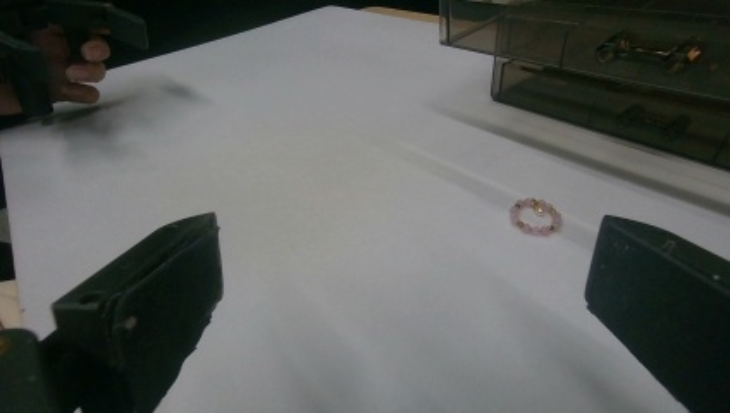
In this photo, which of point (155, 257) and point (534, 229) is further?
point (534, 229)

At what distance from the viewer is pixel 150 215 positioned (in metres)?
0.240

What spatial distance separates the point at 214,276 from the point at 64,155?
329mm

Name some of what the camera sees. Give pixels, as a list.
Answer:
- beaded ring (538, 214)

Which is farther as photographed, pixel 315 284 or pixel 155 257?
pixel 315 284

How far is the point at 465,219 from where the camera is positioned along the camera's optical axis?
0.208 meters

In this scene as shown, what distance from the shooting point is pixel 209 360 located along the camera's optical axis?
0.515ft

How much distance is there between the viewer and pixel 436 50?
0.427 m

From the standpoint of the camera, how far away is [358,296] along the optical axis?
174 mm

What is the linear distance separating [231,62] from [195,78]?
0.170 feet

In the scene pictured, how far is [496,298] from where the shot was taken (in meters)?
0.166

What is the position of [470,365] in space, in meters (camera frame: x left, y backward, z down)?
(-0.041, -0.144, 0.062)

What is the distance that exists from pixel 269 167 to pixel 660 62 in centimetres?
22.6

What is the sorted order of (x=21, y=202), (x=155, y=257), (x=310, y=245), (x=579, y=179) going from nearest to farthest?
(x=155, y=257) → (x=310, y=245) → (x=579, y=179) → (x=21, y=202)

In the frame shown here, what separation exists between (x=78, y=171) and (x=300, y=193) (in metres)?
0.194

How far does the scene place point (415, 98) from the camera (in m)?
0.333

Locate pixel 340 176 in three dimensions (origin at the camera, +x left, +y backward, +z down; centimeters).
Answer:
(1.6, -25.2, -2.0)

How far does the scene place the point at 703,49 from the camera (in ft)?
0.477
